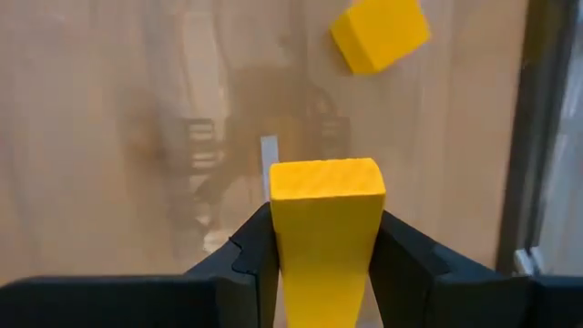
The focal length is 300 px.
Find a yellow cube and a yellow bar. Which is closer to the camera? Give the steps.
Yellow cube: pixel (380, 34), depth ≈ 14.8 cm
Yellow bar: pixel (325, 232), depth ≈ 8.0 cm
Comparison: 8.0 < 14.8
Closer to the camera: yellow bar
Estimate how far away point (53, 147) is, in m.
0.16
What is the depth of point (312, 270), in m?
0.09
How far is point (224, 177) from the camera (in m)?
0.18
